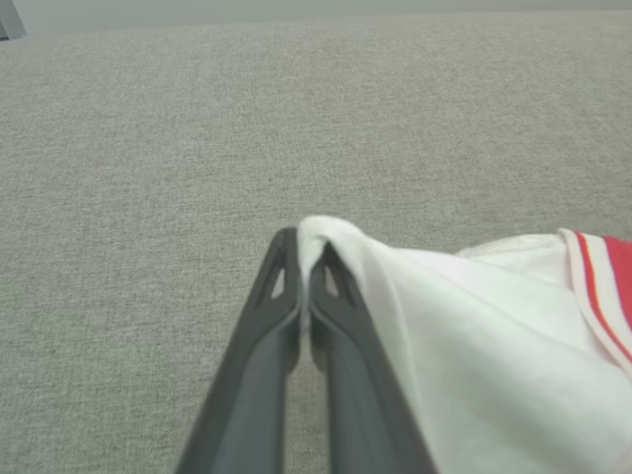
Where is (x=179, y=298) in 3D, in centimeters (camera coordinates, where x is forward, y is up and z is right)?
(18.6, -2.6, -5.9)

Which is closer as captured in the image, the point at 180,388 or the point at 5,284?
the point at 180,388

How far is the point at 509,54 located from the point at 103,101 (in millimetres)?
292

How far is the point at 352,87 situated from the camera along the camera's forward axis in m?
0.287

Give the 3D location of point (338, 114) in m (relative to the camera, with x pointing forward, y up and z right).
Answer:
(0.267, 0.076, 0.014)

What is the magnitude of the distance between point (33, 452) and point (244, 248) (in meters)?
0.111

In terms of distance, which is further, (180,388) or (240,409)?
(180,388)

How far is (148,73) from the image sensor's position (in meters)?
0.300

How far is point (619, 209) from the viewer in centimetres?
22.4

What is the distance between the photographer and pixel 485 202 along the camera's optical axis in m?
0.223

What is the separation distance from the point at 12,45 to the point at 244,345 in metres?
0.414

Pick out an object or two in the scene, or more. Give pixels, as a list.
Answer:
- white sleeve (494, 362)

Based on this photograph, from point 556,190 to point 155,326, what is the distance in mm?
206

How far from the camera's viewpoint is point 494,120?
0.875 ft

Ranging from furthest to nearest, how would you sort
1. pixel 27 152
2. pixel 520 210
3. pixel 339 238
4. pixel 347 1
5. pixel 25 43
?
1. pixel 347 1
2. pixel 25 43
3. pixel 27 152
4. pixel 520 210
5. pixel 339 238

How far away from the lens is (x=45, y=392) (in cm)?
16.1

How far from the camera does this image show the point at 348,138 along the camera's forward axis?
0.827 ft

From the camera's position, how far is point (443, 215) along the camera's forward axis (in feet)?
0.716
